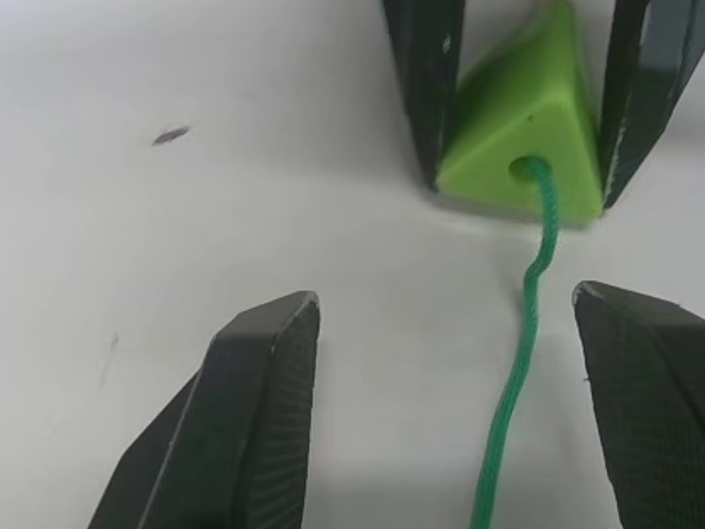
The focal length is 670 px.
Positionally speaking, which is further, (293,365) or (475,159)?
(475,159)

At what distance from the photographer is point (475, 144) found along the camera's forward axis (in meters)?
0.12

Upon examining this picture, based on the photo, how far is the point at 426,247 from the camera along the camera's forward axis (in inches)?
4.94

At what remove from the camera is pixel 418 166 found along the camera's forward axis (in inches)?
5.27

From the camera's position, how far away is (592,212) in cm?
11.9

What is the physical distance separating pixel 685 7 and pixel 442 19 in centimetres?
3.9

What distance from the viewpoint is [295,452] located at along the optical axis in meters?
0.08

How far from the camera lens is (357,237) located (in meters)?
0.13

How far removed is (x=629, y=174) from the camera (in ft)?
0.38

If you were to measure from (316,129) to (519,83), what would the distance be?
1.78 inches

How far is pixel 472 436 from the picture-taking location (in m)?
0.11

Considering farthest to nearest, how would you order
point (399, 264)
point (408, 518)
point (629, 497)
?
point (399, 264) → point (408, 518) → point (629, 497)

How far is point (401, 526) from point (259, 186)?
0.07 metres

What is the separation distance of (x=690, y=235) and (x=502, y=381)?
0.05 metres

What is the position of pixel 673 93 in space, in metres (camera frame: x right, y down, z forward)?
(0.054, -0.029, 0.108)

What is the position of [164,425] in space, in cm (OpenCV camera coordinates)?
(-1.9, 1.6, 6.9)

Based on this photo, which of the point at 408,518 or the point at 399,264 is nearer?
the point at 408,518
